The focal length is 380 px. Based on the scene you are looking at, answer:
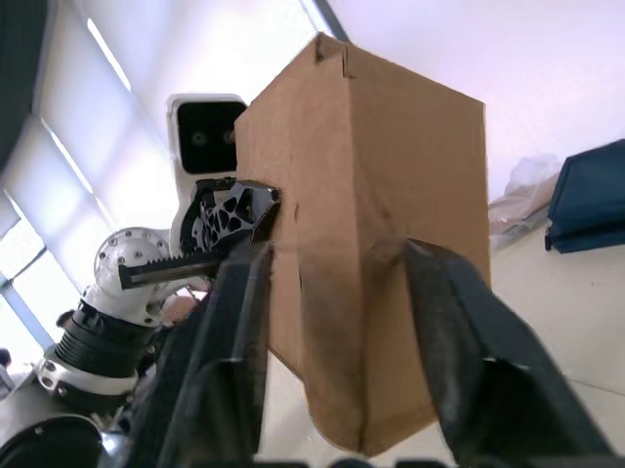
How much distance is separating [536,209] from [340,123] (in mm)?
539

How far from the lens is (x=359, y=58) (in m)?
0.094

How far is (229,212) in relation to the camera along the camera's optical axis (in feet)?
0.520

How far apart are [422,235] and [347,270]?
0.084 ft

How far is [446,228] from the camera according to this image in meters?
0.115

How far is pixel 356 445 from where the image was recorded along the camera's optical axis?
0.296 ft

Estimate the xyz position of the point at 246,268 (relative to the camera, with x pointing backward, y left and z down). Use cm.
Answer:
(-7.5, 1.3, 0.7)

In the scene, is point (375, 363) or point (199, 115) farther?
point (199, 115)

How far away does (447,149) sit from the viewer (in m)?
0.115

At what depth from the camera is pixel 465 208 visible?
0.123m

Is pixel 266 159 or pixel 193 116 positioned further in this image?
pixel 193 116

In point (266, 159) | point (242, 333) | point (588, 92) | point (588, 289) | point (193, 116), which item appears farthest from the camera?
point (588, 92)

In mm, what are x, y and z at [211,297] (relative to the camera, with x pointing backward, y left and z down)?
(-68, 18, 11)

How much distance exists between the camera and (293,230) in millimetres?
118

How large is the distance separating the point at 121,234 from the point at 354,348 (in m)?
0.232

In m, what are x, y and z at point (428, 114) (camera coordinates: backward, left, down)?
(-0.109, -0.032, -0.034)

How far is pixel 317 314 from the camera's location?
10.4 centimetres

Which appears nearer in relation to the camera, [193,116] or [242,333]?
[242,333]

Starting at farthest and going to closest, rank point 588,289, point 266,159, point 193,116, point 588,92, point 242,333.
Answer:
1. point 588,92
2. point 588,289
3. point 193,116
4. point 266,159
5. point 242,333

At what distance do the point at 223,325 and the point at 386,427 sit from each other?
51 millimetres

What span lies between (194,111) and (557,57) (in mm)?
678

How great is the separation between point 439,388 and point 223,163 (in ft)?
0.591

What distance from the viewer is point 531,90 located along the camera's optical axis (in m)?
0.679
